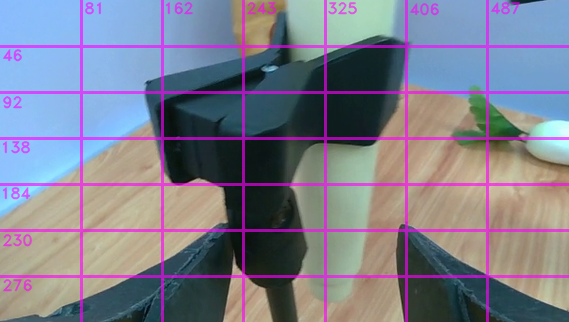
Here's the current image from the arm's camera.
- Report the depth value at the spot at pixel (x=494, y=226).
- Around 45.2 cm.
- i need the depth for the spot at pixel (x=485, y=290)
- Around 8.4 cm.
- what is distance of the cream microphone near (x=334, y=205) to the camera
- Around 15.4 cm.
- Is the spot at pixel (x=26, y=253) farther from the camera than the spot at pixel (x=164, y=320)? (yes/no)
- Yes.
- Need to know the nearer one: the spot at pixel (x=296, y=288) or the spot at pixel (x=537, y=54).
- The spot at pixel (x=296, y=288).
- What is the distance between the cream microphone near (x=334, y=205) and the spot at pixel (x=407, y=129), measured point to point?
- Around 49.7 cm.
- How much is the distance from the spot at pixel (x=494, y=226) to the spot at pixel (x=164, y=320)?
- Around 46.0 cm.
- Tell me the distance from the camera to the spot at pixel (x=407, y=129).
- Around 61.6 cm.
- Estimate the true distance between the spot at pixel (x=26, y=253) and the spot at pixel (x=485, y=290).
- Around 53.3 cm.
